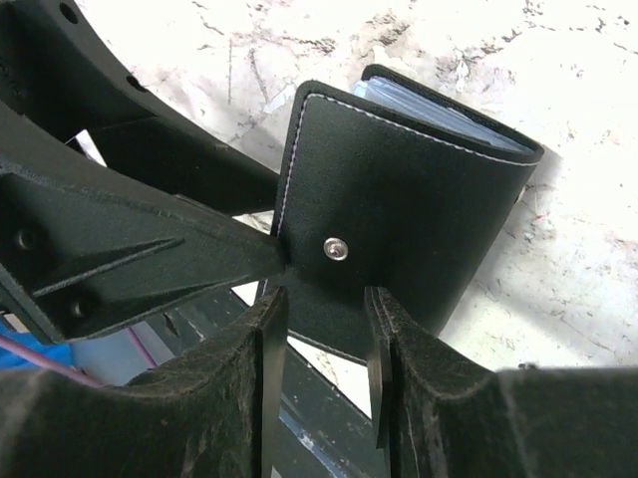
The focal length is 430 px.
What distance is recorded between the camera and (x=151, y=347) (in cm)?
44.1

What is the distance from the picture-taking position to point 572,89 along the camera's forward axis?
0.123 meters

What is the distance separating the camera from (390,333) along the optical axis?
0.099 meters

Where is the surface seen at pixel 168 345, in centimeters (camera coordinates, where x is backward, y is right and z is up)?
(-40.4, -13.7, -9.8)

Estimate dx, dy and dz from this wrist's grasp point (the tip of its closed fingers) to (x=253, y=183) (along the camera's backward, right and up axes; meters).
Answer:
(-0.040, -0.031, 0.043)

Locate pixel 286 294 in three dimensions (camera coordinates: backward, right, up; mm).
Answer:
(-151, -11, -19)

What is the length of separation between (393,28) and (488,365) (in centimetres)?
13.7

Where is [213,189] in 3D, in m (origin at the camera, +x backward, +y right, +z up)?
(-0.192, -0.046, 0.021)

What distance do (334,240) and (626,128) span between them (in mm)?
93

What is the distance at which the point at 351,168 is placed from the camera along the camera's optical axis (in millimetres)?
132

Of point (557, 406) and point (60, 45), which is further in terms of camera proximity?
point (60, 45)

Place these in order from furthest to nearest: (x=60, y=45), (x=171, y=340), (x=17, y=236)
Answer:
1. (x=171, y=340)
2. (x=60, y=45)
3. (x=17, y=236)

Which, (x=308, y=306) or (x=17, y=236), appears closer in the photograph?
(x=17, y=236)

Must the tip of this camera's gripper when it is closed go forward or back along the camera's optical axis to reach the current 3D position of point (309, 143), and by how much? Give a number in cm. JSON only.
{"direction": "back", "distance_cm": 1.8}

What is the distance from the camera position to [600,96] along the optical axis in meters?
0.118

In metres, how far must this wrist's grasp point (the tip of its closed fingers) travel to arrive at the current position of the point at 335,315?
0.020

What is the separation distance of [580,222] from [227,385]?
0.385 feet

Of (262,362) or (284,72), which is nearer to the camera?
(262,362)

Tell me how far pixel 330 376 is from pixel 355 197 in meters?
0.146

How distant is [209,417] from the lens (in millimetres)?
68

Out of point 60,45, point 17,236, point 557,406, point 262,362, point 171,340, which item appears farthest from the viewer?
point 171,340

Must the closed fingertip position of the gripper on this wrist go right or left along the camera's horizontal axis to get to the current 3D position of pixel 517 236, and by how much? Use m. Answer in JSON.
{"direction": "right", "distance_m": 0.067}

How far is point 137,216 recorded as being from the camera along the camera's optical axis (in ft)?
0.459

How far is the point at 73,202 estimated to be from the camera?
0.450ft

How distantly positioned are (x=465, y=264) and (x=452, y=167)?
1.40 inches

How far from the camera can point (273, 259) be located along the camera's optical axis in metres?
0.152

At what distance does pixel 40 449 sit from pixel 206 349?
0.185 ft
